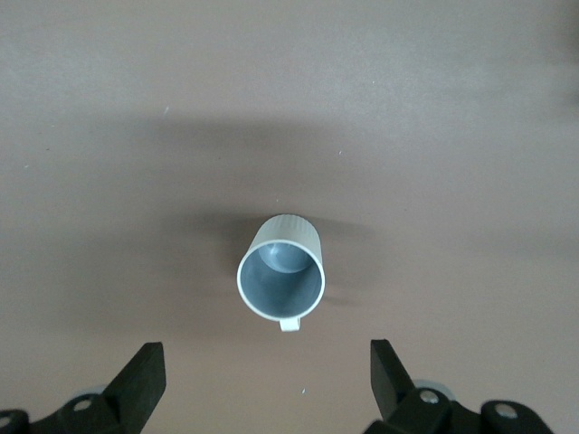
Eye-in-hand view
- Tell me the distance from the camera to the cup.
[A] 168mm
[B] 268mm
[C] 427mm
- [C]
